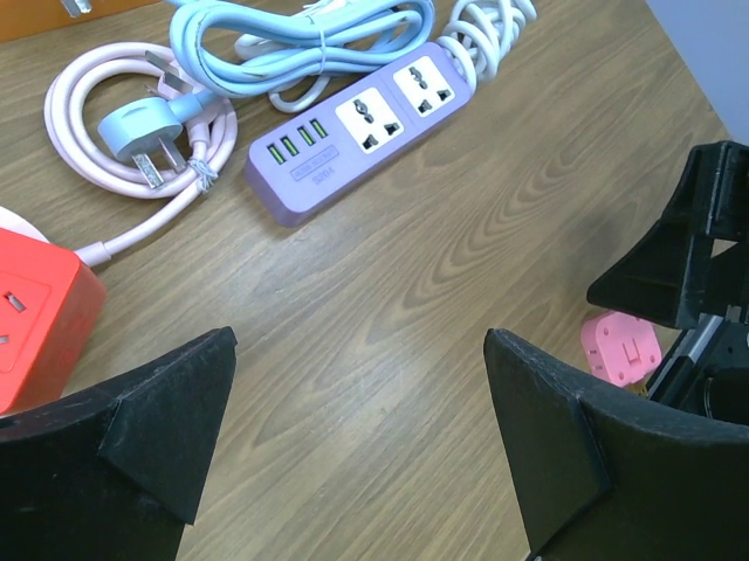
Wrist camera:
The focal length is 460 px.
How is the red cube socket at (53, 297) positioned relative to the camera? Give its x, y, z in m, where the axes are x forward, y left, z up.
(0.156, 0.112, -0.004)
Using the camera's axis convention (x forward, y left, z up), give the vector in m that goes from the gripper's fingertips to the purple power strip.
(0.118, 0.028, 0.094)
